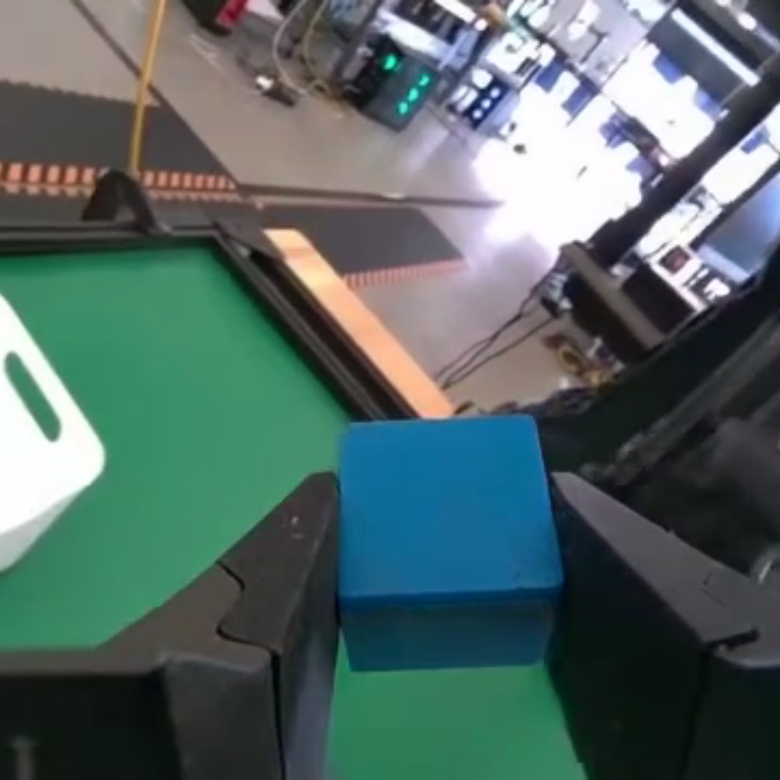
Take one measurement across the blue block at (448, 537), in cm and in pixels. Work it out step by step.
True size ≈ 3.5 cm
Edge pixels: (444, 421), (453, 665)
Size in pixels = √((453 - 444)² + (665 - 421)²) = 244 px
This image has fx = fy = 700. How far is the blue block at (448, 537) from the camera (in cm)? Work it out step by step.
Depth = focal length × true size / size in pixels = 700 × 3.5 / 244 = 10.0 cm
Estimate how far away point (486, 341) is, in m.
3.240
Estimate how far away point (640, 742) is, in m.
0.074
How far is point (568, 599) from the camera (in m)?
0.092
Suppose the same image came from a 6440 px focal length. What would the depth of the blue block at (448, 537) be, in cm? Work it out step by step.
Depth = focal length × true size / size in pixels = 6440 × 3.5 / 244 = 92.4 cm
